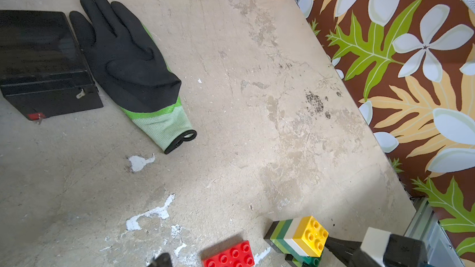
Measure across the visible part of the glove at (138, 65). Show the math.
Actual size ≈ 9.3 cm
Endpoints: (104, 89), (160, 52)
Size in the image = √((160 - 104)² + (89 - 52)²) = 67 px
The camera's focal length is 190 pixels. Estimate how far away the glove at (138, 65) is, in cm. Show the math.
Depth = focal length · actual size / size in the image = 190 · 9.3 / 67 = 26.4 cm
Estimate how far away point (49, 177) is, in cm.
20.8
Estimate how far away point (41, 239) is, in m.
0.19
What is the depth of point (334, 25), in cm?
59.9
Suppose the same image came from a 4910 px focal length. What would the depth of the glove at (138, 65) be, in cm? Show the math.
Depth = focal length · actual size / size in the image = 4910 · 9.3 / 67 = 681.5 cm
